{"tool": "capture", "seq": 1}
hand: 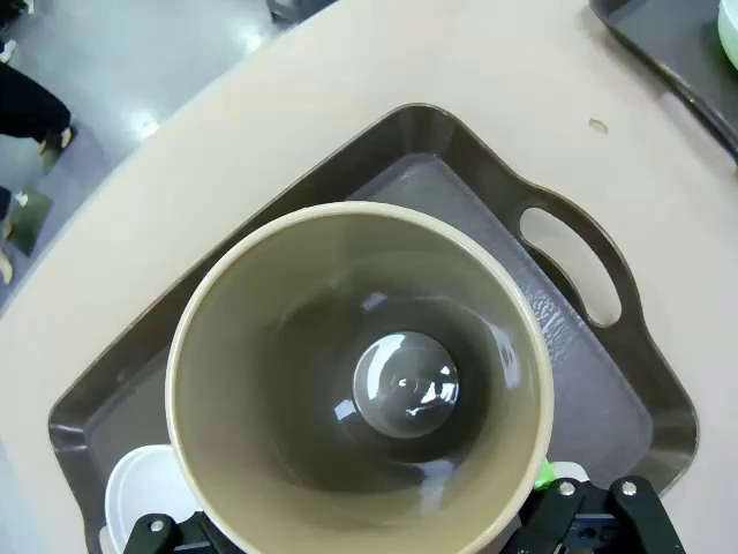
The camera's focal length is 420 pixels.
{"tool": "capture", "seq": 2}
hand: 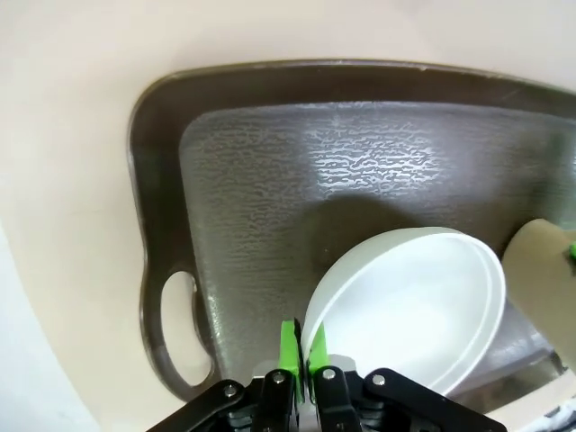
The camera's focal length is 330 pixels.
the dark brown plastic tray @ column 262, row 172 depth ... 174 mm
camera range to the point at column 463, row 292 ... 167 mm
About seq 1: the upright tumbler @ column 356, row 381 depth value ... 203 mm
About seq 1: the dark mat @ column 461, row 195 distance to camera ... 259 mm
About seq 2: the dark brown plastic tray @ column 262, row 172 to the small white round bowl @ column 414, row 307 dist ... 116 mm
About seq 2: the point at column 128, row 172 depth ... 163 mm
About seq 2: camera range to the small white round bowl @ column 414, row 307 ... 175 mm
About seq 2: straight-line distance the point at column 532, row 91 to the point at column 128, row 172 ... 293 mm
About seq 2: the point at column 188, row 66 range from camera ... 152 mm
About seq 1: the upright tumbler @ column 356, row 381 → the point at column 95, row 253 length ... 231 mm
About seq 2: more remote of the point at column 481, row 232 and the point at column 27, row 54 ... The point at column 481, row 232
